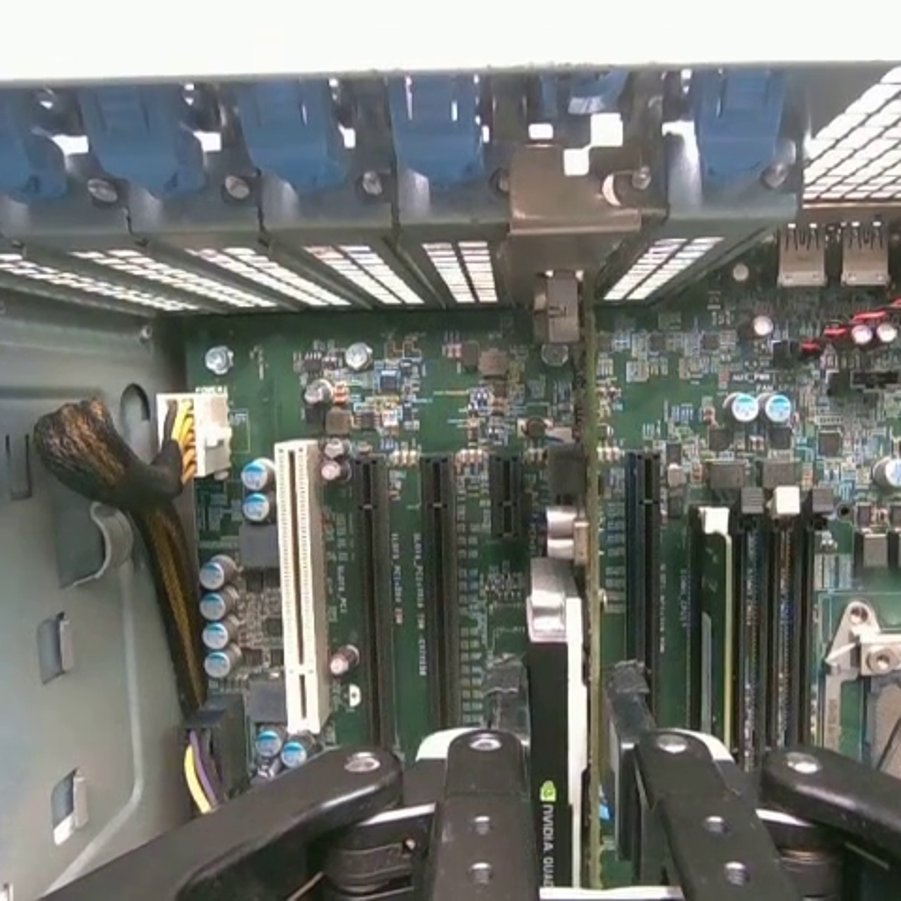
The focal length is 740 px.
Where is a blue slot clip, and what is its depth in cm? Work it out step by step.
Pixel: (283, 140)
Edges: (248, 146), (335, 125)
Size in pixels = sqrt((335 - 248)^2 + (146 - 125)^2) = 89 px
True size: about 1.2 cm
Depth = focal length * true size / size in pixels = 740 * 1.2 / 89 = 10.0 cm
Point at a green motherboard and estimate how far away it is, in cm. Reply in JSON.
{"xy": [433, 373], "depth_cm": 22.2}
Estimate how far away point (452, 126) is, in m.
0.098
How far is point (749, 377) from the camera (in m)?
0.223
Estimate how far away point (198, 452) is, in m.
0.201
